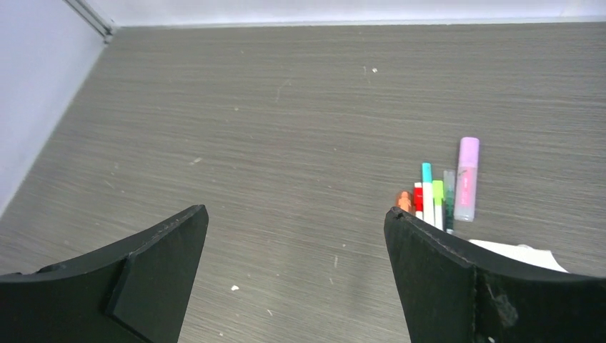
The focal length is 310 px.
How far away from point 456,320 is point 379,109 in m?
0.450

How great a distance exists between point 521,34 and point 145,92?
0.720m

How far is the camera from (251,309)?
431mm

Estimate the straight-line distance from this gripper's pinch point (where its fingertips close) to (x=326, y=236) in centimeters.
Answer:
30.3

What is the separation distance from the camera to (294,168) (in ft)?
1.639

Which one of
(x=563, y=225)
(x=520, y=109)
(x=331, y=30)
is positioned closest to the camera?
(x=563, y=225)

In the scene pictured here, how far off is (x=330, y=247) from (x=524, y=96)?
355 mm

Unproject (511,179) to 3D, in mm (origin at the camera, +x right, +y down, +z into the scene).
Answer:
(279, 6, 402)

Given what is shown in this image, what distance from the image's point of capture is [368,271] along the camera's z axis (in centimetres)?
40.7

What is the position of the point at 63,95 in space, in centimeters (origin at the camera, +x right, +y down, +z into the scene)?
(-61.6, -20.9, 79.7)

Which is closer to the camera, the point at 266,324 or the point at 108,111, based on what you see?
the point at 266,324

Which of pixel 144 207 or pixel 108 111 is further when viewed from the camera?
pixel 108 111

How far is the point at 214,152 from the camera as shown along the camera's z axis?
55.8 cm

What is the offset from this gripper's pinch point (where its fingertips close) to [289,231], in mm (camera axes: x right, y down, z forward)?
(-11, 66, 310)

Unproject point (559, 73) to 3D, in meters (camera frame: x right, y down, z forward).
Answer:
(0.375, -0.147, 0.440)

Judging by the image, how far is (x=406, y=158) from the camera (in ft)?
1.489

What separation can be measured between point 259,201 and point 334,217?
0.124 meters

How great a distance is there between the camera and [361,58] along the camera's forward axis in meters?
0.550

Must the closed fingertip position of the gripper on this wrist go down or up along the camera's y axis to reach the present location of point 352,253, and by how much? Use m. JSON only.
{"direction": "down", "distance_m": 0.089}

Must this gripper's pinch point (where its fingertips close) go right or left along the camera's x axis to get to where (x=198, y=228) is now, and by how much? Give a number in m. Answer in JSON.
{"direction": "left", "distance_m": 0.042}

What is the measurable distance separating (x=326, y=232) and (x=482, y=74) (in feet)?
1.122

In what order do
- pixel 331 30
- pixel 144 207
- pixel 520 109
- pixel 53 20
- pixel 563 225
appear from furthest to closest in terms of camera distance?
pixel 53 20, pixel 331 30, pixel 144 207, pixel 520 109, pixel 563 225

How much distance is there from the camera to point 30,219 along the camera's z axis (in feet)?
2.050

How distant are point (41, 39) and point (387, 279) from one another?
93.6 cm

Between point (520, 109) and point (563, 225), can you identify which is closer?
point (563, 225)

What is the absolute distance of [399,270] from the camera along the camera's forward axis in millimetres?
126

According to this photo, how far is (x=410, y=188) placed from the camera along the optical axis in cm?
43.5
